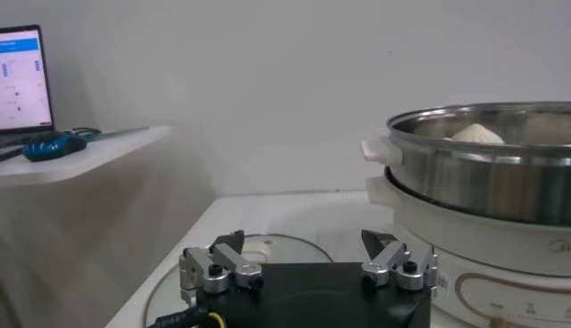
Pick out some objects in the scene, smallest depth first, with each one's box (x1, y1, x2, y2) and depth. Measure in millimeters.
1. white electric steamer pot: [361, 102, 571, 328], 273 mm
2. blue computer mouse: [22, 131, 87, 161], 432 mm
3. laptop: [0, 25, 54, 147], 681 mm

